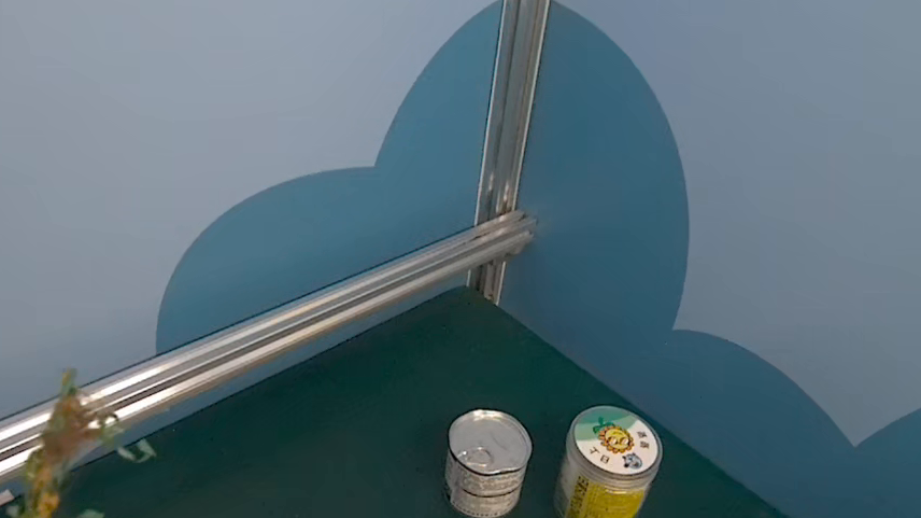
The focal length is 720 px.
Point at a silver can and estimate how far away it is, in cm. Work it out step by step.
Location: (486, 439)
Endpoints: (447, 461), (525, 468)
Apparent span = sqrt((525 - 447)^2 + (468 - 461)^2) = 78 px
Physical span ≈ 6.8 cm
Depth = focal length * physical span / apparent span = 720 * 6.8 / 78 = 62.8 cm
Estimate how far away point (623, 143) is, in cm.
72.7
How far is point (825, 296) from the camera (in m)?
0.646
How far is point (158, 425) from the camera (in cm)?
64.9
